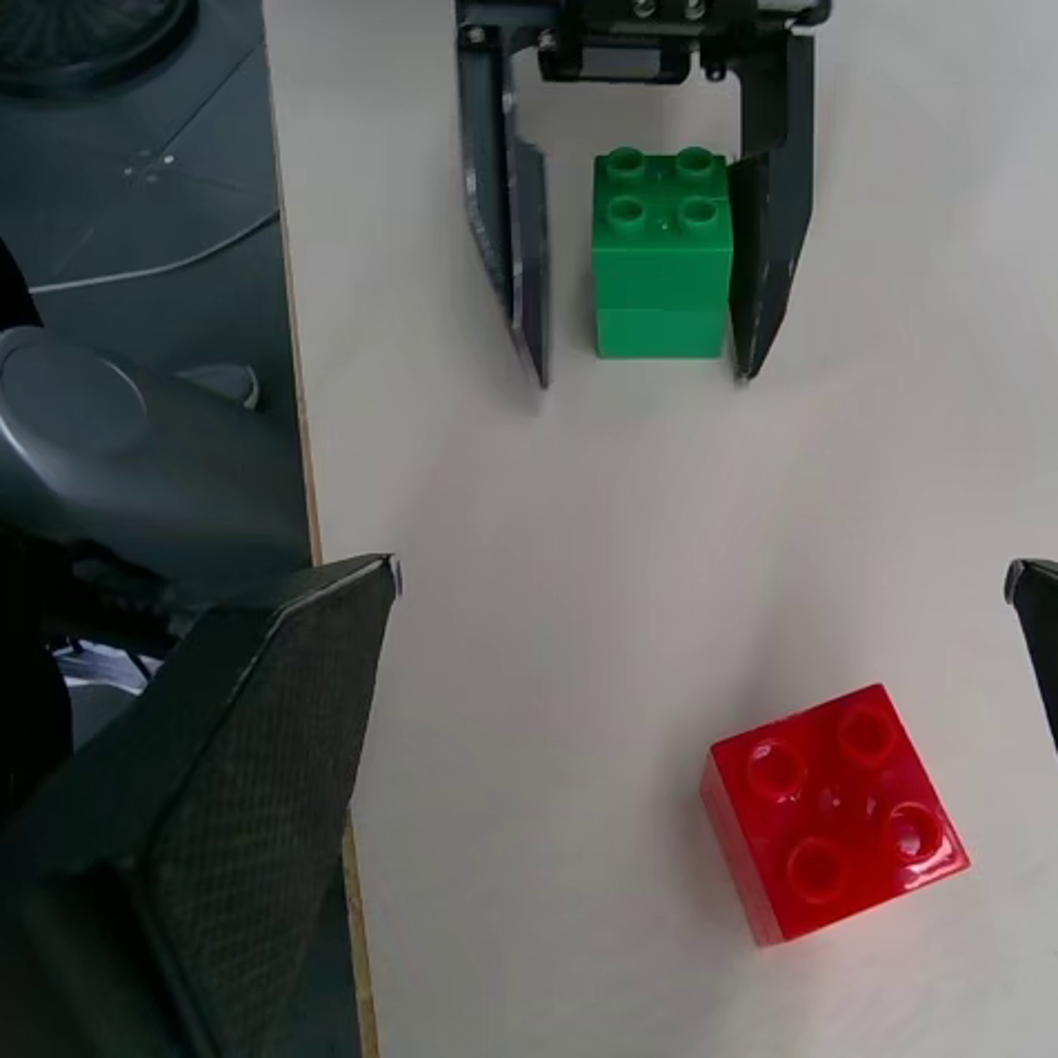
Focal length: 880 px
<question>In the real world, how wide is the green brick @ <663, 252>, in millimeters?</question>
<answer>30 mm.</answer>
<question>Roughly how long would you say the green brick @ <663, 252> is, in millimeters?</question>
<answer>45 mm.</answer>
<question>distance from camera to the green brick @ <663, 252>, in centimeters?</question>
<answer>18.3 cm.</answer>
